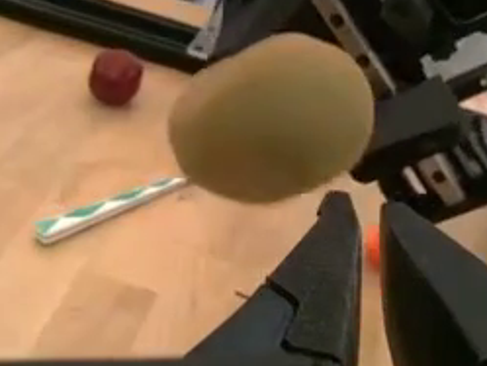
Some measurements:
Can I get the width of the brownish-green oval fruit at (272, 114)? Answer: 4.3 cm
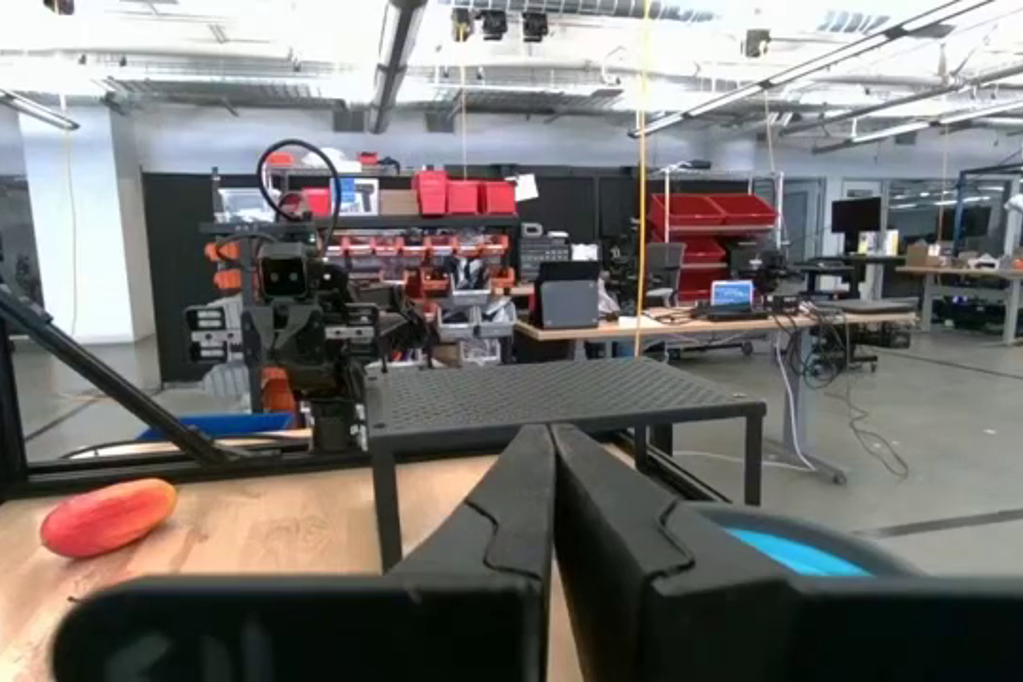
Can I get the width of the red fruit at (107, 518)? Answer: 6.2 cm
